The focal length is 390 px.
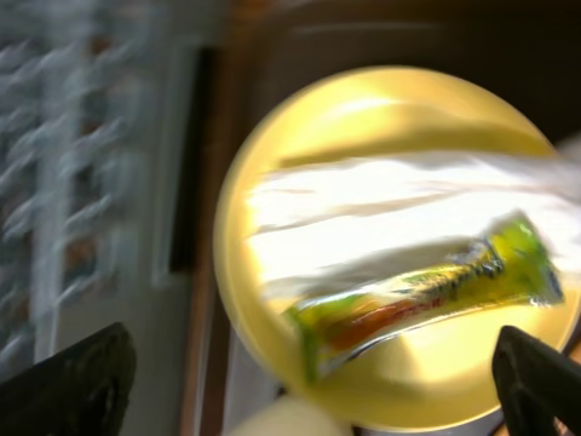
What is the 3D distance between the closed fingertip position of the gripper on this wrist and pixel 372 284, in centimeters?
11.3

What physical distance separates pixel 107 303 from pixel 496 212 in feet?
0.661

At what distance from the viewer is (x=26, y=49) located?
0.307m

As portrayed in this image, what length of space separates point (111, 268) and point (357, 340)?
136 millimetres

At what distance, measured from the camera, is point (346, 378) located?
22.5 cm

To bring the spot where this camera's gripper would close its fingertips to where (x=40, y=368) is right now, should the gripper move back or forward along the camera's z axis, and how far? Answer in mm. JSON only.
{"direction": "back", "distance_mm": 24}

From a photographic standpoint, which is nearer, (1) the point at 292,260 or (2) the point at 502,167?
(2) the point at 502,167

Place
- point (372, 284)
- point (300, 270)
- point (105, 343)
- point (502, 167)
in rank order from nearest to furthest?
1. point (105, 343)
2. point (502, 167)
3. point (372, 284)
4. point (300, 270)

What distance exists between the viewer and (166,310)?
0.820 ft

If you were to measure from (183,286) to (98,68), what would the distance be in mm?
138

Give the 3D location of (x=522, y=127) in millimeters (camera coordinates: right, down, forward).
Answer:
(106, -41, 174)

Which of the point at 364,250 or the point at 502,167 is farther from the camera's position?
the point at 364,250

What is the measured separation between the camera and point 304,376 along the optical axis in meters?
0.229

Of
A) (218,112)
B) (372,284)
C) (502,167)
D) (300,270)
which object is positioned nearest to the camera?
(502,167)

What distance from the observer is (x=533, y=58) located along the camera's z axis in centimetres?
18.9

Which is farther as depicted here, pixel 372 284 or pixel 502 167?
pixel 372 284

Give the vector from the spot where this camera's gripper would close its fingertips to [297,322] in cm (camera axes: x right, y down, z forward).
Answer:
(0.0, 2.7, 13.5)

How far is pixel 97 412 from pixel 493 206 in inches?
6.80

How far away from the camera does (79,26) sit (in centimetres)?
17.4

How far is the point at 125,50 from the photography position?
19.8 cm

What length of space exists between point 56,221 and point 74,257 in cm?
2.0

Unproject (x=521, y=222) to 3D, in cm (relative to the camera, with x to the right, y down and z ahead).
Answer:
(10.5, 0.2, 17.3)

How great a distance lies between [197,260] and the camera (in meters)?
0.267

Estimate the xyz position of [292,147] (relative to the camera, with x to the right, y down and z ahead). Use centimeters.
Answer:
(0.1, -4.3, 23.8)

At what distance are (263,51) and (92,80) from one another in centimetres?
10.5

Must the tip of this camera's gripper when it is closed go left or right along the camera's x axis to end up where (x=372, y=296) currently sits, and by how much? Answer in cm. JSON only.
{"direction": "right", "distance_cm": 3.8}

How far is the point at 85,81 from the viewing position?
181mm
